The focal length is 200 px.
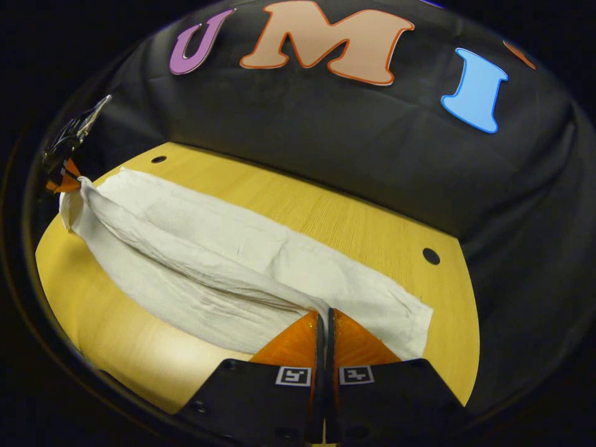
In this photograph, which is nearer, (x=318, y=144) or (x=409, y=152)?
(x=409, y=152)

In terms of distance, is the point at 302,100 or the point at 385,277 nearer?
the point at 385,277

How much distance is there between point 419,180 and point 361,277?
0.30 meters

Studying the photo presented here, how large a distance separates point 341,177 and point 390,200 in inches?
5.58

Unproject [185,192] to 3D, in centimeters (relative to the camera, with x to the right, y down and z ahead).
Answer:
(-23.0, -7.1, 35.3)

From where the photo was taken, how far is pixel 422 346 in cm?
19.8

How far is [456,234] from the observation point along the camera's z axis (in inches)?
17.57

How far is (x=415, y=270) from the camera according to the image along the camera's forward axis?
343 mm

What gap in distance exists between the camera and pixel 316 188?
19.93 inches

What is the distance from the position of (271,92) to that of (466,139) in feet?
1.52

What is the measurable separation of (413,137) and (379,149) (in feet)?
0.28

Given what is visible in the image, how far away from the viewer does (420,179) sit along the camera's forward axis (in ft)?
1.29

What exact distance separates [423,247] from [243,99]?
1.995 ft

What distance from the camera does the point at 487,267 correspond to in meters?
0.42

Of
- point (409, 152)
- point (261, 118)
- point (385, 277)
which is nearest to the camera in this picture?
point (385, 277)

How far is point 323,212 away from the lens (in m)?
0.44

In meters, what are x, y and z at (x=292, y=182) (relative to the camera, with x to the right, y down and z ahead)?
(-0.017, -0.120, 0.504)

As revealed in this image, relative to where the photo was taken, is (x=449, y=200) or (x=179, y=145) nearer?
(x=449, y=200)

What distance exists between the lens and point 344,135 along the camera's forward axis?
1.293ft

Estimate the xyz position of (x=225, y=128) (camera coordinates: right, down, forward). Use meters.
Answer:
(-0.208, -0.293, 0.467)

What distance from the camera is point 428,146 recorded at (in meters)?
0.34

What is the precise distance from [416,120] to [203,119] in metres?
0.55

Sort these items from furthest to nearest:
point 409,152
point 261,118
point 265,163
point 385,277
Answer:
point 265,163
point 261,118
point 409,152
point 385,277
